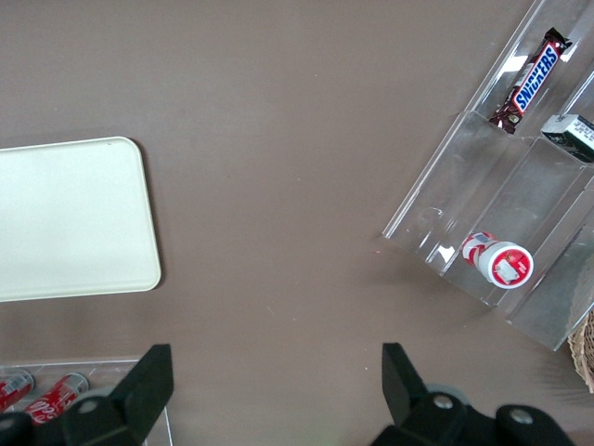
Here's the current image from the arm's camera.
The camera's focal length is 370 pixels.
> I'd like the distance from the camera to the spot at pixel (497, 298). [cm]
59.1 cm
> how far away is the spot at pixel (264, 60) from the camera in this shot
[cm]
56.0 cm
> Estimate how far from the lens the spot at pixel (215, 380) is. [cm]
66.9 cm
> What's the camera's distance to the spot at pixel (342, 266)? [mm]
613 mm
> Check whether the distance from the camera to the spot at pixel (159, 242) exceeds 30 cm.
yep
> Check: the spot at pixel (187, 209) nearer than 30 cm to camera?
nope
